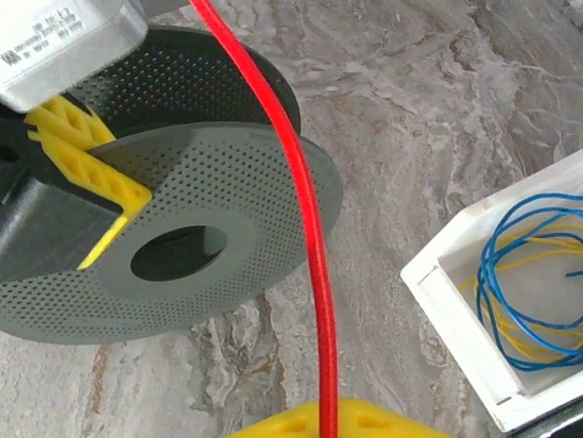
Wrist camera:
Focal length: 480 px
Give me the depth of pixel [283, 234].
roughly 25.6 cm

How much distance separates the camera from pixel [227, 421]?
roughly 32.4 cm

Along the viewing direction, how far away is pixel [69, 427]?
roughly 33.6 cm

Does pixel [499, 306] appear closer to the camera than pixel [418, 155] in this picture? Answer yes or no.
yes

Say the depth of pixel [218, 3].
roughly 52.5 cm

